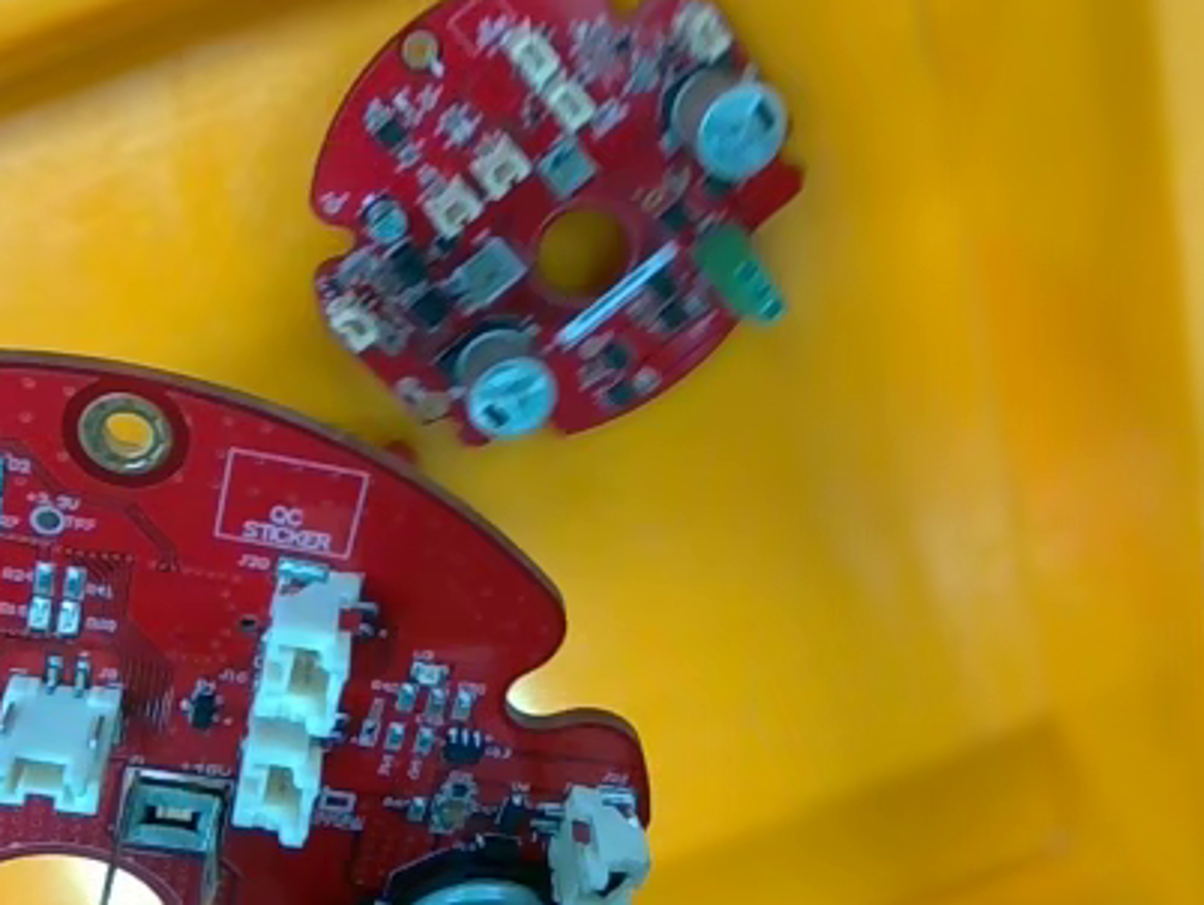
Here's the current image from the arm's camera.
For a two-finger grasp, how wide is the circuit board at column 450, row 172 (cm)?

9.0

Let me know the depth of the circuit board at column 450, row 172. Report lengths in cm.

21.1

